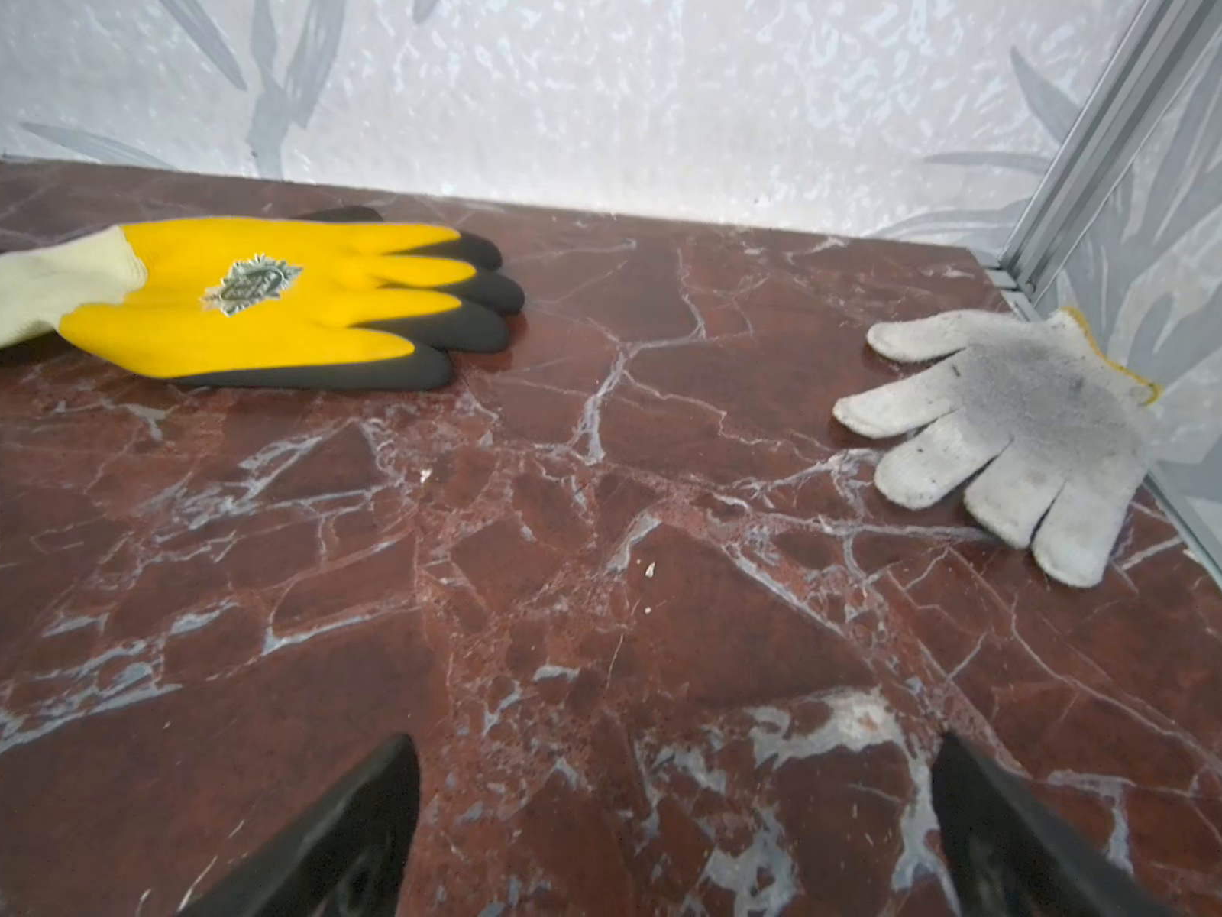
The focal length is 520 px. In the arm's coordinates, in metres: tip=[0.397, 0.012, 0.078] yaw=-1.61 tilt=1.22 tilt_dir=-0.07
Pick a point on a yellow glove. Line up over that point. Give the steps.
Yellow glove: at (218, 300)
Spot straight below the gripper: (651, 836)
Offset right in the picture: about -0.208 m
Offset up in the picture: about 0.183 m
Picture right, in the arm's axes = (cos(yaw), sin(yaw)) = (cos(-1.61), sin(-1.61)) = (-0.039, -0.999)
Picture up, in the arm's axes = (-sin(yaw), cos(yaw)) = (0.999, -0.039)
Move = offset right * picture right + offset up * picture up = -0.208 * (-0.039, -0.999) + 0.183 * (0.999, -0.039) = (0.191, 0.201) m
Goal = tip + move = (0.397, 0.012) + (0.191, 0.201) = (0.588, 0.213) m
Length of the move = sqrt(0.191^2 + 0.201^2) = 0.277 m
Already lined up (within 0.02 m)? 0.277 >= 0.02, so no
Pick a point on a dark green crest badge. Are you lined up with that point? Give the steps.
Dark green crest badge: at (258, 278)
Spot straight below the gripper: (651, 836)
Offset right in the picture: about -0.200 m
Offset up in the picture: about 0.202 m
Picture right, in the arm's axes = (cos(yaw), sin(yaw)) = (cos(-1.61), sin(-1.61)) = (-0.039, -0.999)
Picture up, in the arm's axes = (-sin(yaw), cos(yaw)) = (0.999, -0.039)
Move = offset right * picture right + offset up * picture up = -0.200 * (-0.039, -0.999) + 0.202 * (0.999, -0.039) = (0.210, 0.192) m
Goal = tip + move = (0.397, 0.012) + (0.210, 0.192) = (0.607, 0.204) m
Length of the move = sqrt(0.210^2 + 0.192^2) = 0.285 m
Lined up (within 0.02 m)? 0.285 >= 0.02, so no
